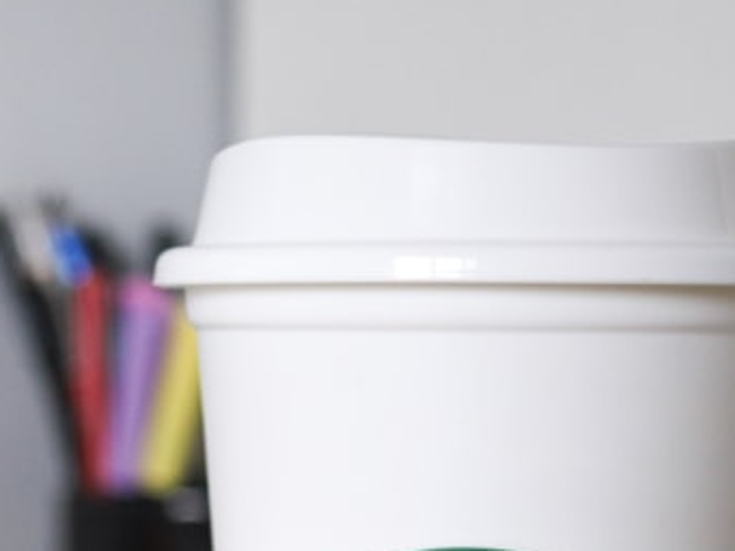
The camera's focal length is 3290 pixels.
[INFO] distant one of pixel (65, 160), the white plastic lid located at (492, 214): pixel (65, 160)
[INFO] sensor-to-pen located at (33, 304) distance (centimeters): 90.8
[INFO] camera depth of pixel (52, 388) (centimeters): 92.7
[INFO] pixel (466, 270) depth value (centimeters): 45.6
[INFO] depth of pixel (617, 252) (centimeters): 45.4
